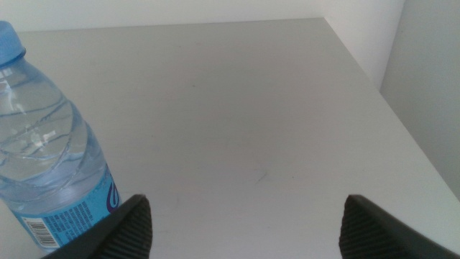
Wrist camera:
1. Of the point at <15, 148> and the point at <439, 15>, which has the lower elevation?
point at <439, 15>
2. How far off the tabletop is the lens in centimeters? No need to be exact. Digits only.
22
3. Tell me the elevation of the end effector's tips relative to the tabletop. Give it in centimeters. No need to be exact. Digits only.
12
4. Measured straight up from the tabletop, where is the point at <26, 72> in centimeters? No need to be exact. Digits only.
15
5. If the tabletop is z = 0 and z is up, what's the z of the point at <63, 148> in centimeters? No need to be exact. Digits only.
10
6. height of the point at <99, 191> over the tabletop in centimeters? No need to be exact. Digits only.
6
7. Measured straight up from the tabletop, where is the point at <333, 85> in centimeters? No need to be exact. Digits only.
0
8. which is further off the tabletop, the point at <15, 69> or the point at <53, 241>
point at <15, 69>
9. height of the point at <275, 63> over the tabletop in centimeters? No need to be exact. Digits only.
0
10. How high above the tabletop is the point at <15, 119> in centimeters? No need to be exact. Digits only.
13
